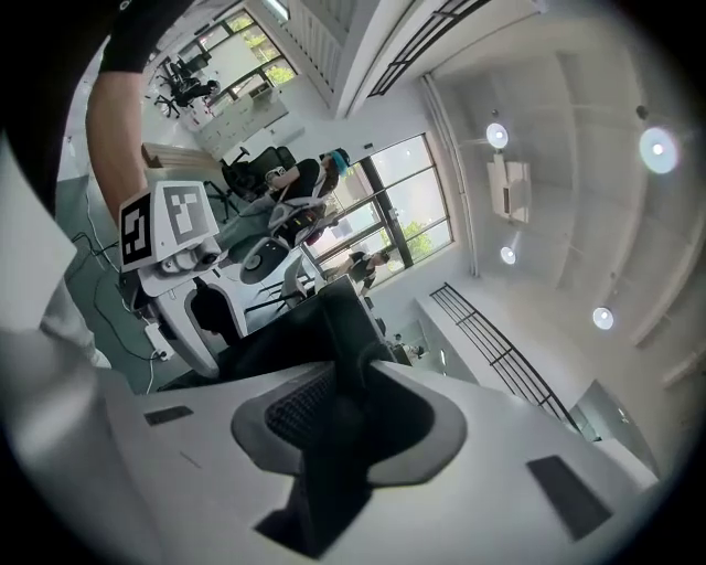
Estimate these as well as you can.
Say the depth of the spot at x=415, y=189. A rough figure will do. 4.2m
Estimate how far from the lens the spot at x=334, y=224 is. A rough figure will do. 4.1m
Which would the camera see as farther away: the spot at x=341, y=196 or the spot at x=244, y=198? the spot at x=341, y=196
